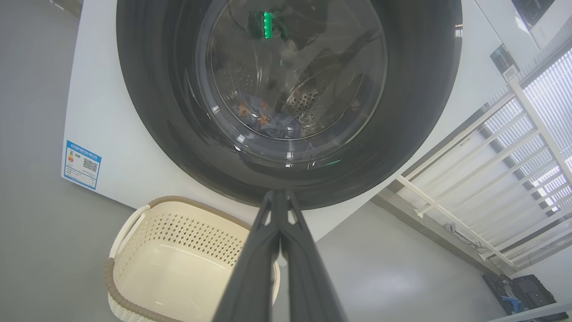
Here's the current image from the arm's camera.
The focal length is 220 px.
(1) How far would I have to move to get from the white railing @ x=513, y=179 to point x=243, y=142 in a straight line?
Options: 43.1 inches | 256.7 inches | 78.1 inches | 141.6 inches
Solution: 78.1 inches
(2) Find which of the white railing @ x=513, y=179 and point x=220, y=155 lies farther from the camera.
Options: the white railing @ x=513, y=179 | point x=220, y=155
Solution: the white railing @ x=513, y=179
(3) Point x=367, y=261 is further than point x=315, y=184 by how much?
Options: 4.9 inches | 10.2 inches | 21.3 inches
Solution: 21.3 inches
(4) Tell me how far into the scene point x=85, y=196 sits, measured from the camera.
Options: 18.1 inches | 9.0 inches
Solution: 18.1 inches
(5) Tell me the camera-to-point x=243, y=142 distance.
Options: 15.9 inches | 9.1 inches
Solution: 15.9 inches
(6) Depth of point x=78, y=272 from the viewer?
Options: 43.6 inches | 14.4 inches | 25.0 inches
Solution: 14.4 inches
